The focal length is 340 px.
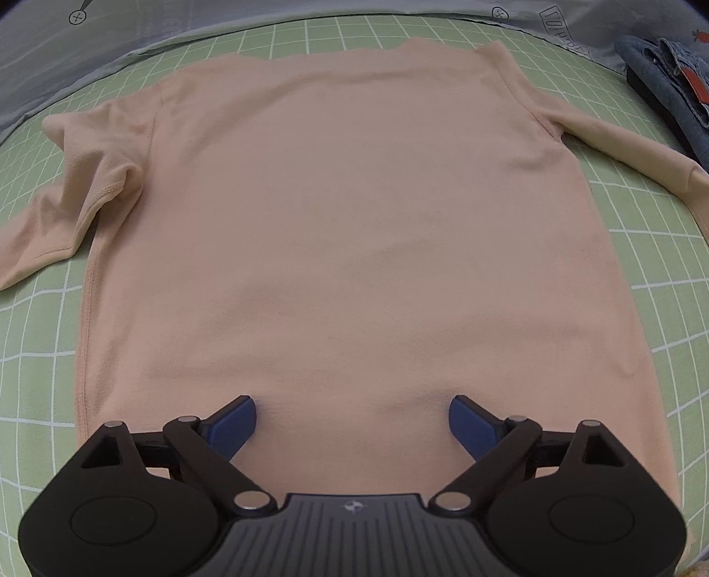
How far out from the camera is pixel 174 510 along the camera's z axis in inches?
1.91

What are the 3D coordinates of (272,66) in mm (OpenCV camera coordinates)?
(-79, -220, 278)

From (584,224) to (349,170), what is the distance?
6.66 inches

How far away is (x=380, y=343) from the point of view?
161 mm

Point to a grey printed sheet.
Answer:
(215, 16)

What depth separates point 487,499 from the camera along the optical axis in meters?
0.058

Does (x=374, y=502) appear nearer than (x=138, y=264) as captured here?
Yes

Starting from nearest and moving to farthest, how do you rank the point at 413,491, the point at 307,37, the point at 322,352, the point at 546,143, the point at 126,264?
the point at 413,491, the point at 322,352, the point at 126,264, the point at 546,143, the point at 307,37

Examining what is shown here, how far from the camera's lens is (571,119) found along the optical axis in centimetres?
23.1

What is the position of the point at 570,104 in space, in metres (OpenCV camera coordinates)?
(0.228, -0.203, 0.271)

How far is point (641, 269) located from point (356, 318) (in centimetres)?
21.9

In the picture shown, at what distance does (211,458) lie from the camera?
0.071 m

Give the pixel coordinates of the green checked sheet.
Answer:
(29, 335)

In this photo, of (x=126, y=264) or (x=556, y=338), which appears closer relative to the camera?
(x=556, y=338)

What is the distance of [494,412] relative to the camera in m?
0.146

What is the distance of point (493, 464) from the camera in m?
0.070

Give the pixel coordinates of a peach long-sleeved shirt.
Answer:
(348, 226)

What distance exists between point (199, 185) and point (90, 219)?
8.0cm

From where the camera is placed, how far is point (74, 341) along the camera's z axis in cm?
16.3

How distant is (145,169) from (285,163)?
11.4cm
